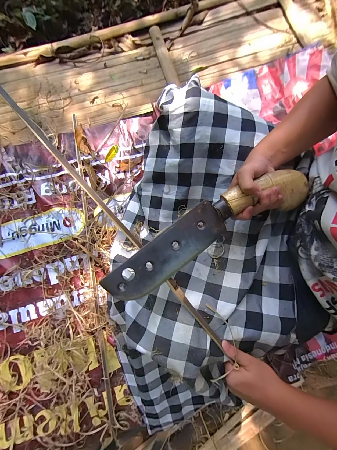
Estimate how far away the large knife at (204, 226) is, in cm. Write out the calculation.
Edges: (105, 290), (304, 174)
Real size across the line of sight ≈ 38.8 cm
Apparent size = √((304 - 105)² + (290 - 174)²) = 230 px
Focal length ≈ 190 px
Depth = focal length · real size / apparent size = 190 · 38.8 / 230 = 32.1 cm
